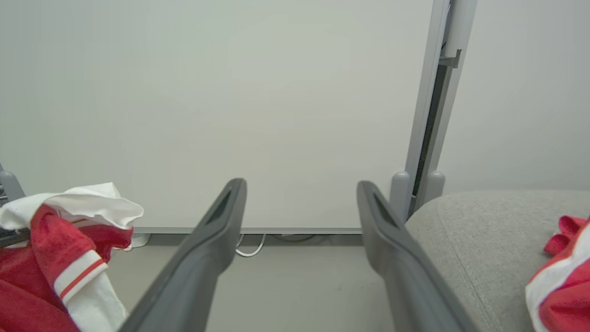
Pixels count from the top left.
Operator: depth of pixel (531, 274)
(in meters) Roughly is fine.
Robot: 0.23 m
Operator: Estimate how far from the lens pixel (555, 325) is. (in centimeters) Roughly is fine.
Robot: 15 cm
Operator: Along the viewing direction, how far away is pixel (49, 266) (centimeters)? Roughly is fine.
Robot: 18 cm
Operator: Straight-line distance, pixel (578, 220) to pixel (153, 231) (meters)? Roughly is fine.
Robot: 0.82 m
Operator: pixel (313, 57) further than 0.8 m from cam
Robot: no
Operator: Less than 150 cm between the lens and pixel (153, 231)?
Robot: yes
